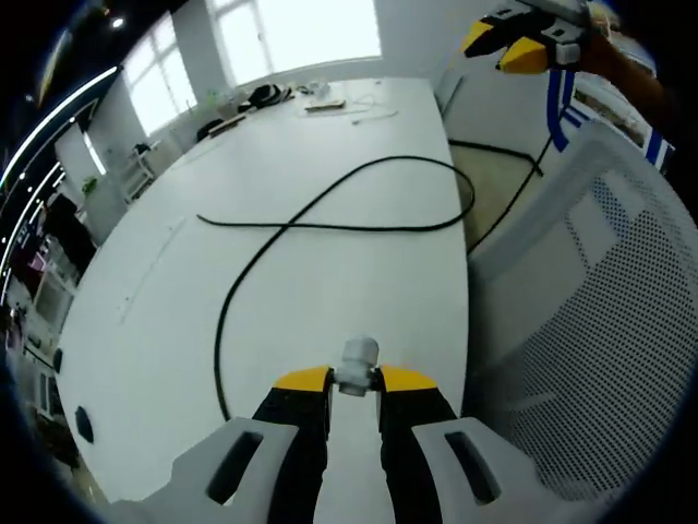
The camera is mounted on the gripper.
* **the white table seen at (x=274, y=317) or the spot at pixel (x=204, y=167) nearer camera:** The white table seen at (x=274, y=317).
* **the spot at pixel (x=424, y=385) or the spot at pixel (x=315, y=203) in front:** The spot at pixel (x=424, y=385).
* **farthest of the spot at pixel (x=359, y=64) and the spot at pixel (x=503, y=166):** The spot at pixel (x=503, y=166).
